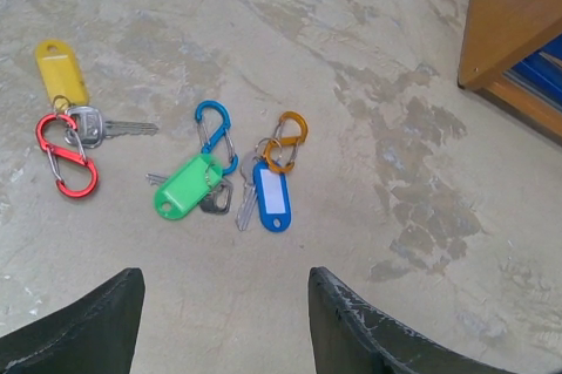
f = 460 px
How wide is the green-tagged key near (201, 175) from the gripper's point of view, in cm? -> 2.2 cm
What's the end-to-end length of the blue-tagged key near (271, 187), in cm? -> 4.2 cm
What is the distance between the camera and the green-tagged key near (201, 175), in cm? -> 27.4 cm
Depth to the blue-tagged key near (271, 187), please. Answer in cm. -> 29.3 cm
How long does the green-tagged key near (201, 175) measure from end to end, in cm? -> 4.8 cm
